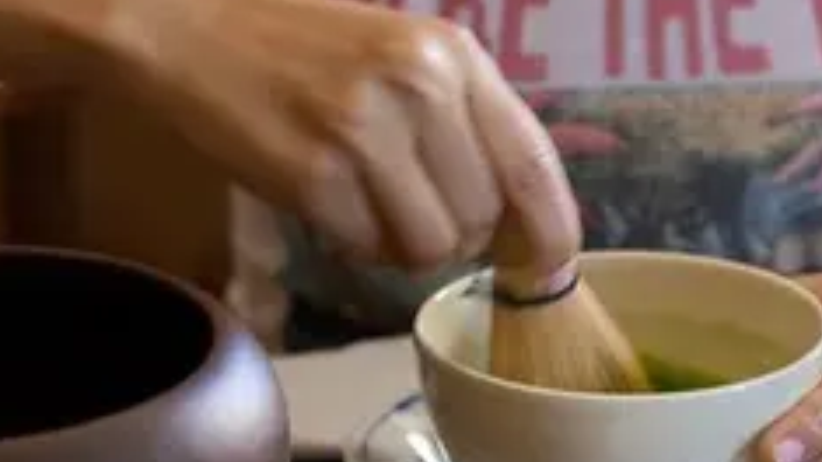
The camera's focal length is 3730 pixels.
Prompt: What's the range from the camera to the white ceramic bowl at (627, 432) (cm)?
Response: about 111.9 centimeters

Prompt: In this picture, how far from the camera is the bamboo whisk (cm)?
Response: about 116.3 centimeters

